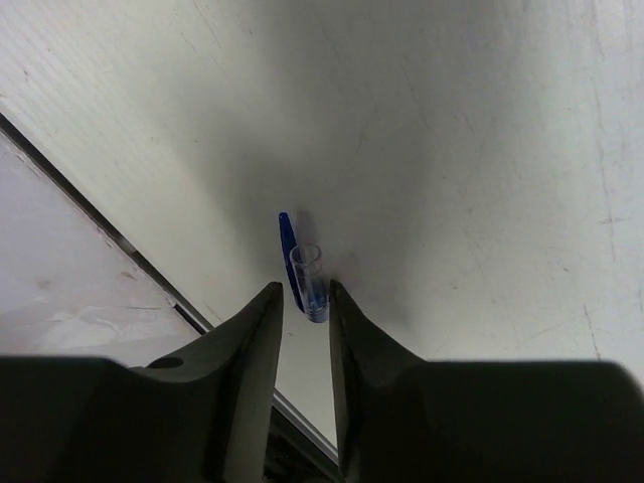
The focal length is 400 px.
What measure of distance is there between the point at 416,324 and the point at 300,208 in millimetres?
64

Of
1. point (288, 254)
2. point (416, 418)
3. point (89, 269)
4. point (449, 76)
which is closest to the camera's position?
point (416, 418)

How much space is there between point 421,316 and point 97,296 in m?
0.165

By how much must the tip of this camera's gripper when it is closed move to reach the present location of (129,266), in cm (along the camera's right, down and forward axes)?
(-8.0, -0.8, 2.5)

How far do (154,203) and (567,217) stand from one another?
0.132 m

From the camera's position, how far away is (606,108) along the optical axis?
83mm

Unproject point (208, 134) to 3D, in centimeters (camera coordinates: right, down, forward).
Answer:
(-3.3, -3.3, 11.6)

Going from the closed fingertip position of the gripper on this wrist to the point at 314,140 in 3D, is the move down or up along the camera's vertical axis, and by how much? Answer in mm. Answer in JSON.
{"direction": "up", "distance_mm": 46}

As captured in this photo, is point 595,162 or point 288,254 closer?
point 595,162

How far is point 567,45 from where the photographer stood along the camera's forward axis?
3.04 inches

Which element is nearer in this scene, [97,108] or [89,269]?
[97,108]

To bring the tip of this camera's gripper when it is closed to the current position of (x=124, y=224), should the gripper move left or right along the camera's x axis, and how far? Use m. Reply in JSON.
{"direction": "left", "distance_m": 0.073}

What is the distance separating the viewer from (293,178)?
4.65 inches

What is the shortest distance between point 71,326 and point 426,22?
0.259 meters

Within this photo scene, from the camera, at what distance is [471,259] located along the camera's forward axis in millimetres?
120

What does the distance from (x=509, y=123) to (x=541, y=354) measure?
0.300 feet

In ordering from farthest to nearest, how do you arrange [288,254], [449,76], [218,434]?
[288,254]
[449,76]
[218,434]

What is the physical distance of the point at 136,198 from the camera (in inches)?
5.68

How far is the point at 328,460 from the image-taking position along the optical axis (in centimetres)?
27.4

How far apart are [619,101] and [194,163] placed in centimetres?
11.1

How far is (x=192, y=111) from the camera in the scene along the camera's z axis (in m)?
0.112

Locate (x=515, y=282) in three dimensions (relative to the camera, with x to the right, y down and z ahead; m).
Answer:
(0.060, 0.011, 0.122)

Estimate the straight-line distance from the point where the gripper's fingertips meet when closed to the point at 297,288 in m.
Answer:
0.004

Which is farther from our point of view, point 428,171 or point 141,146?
point 141,146

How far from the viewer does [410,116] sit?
0.314 feet

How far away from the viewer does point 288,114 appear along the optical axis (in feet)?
0.343

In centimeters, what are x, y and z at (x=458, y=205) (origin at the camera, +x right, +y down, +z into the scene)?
(3.8, -1.2, 10.9)
